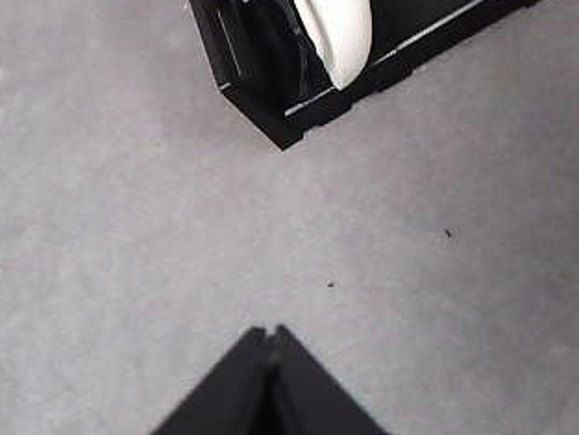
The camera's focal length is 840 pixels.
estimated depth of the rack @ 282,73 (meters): 0.536
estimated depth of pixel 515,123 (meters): 0.466
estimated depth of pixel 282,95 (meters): 0.520
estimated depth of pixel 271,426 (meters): 0.112
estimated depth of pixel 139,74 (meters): 0.615
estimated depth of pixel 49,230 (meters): 0.600
